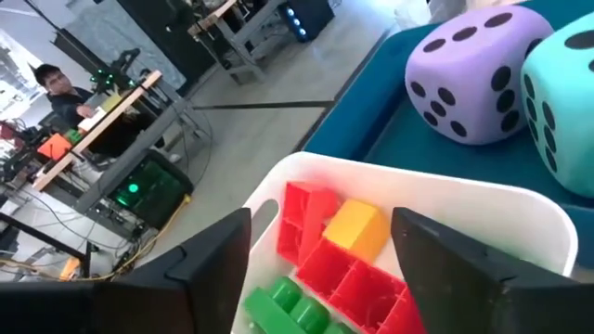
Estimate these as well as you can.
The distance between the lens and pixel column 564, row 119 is fifteen centimetres.
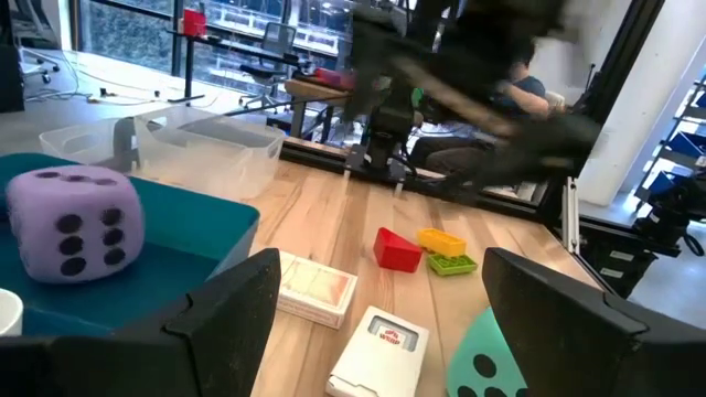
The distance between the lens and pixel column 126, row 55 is four hundred forty-seven centimetres.
